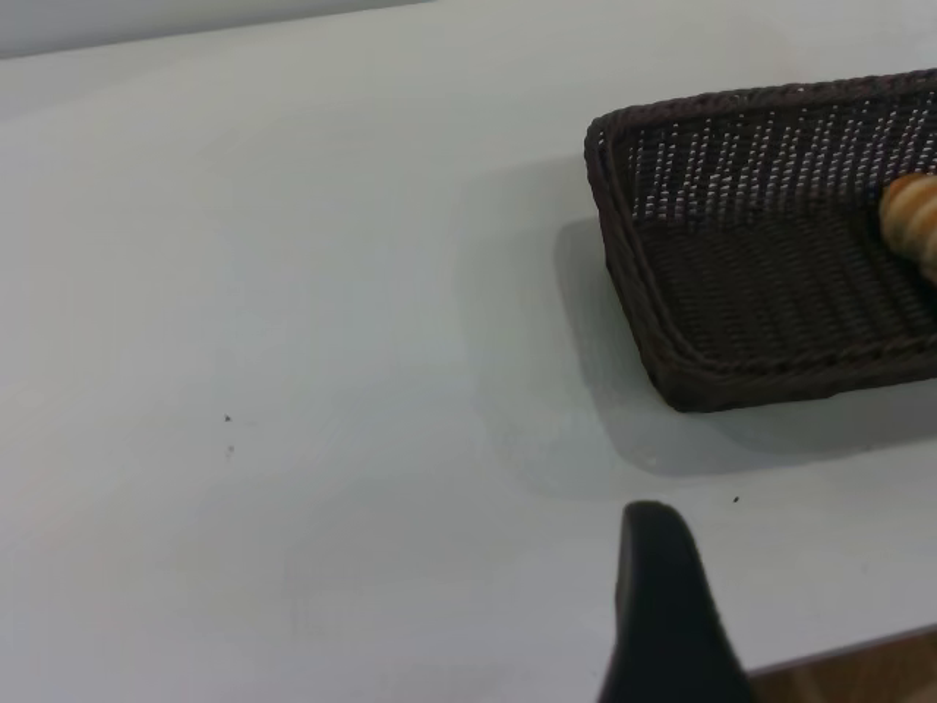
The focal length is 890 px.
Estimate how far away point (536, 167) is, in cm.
64.5
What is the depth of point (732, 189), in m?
0.585
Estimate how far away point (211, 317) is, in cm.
56.8
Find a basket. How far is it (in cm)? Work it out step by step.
Location: (766, 293)
Opposite edges: (758, 90), (792, 400)
Apparent size = sqrt((792 - 758)^2 + (400 - 90)^2) = 312 px
Actual size ≈ 18.6 cm
Depth = focal length * actual size / apparent size = 890 * 18.6 / 312 = 53.1 cm
